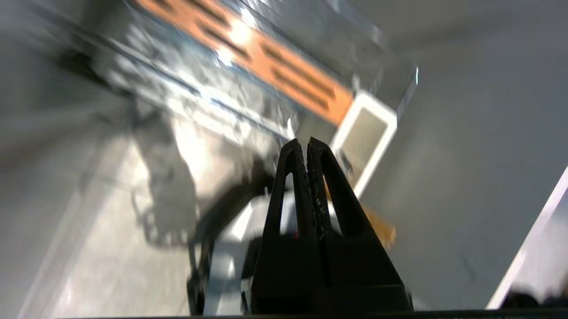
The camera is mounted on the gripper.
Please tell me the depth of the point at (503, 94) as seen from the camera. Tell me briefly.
Around 30.6cm.
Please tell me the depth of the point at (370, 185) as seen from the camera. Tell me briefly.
Around 41.2cm.
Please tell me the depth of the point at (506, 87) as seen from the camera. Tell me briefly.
Around 30.8cm.
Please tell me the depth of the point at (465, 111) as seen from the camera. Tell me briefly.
Around 33.4cm.
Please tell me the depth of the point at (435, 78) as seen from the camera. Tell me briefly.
Around 38.9cm.
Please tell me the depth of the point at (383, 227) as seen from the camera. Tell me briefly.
Around 36.8cm.
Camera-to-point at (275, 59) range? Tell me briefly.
The point at (275, 59) sits about 34.6cm away.
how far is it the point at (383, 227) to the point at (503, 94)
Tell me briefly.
I get 20.2cm.
